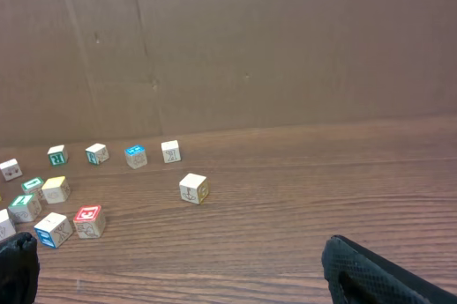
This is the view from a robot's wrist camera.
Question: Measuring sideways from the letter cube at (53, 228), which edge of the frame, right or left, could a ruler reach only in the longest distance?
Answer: right

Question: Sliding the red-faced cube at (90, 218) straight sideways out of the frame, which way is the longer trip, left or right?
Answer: right

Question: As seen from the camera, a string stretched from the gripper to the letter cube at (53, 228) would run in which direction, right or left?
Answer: left

